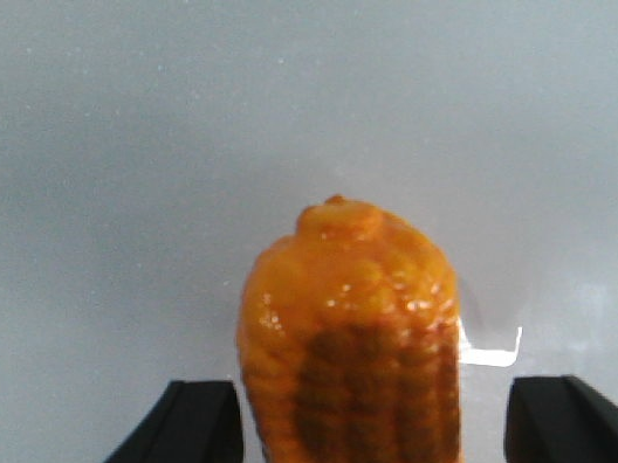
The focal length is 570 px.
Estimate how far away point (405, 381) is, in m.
0.098
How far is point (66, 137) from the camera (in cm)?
13.2
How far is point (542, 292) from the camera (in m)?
0.140
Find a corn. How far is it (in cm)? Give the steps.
Location: (347, 333)
Opposite edges: (245, 386), (456, 375)
Size in the image = √((456 - 245)² + (386 - 375)²) = 211 px
Real size ≈ 3.7 cm
Depth = focal length · real size / size in the image = 570 · 3.7 / 211 = 10.0 cm
